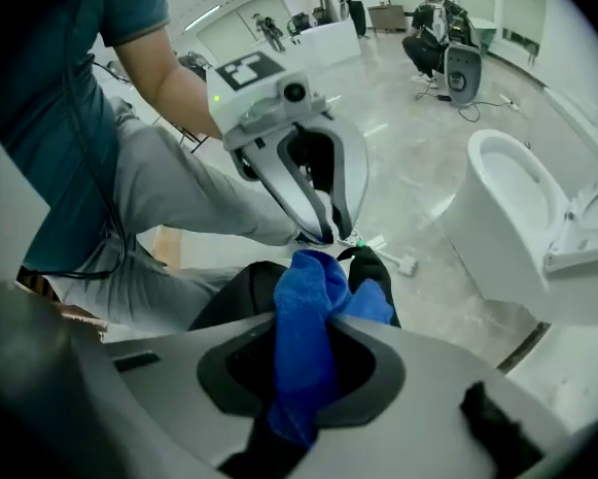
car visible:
no
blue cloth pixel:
column 307, row 322
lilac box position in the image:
not found
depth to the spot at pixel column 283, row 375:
7 centimetres
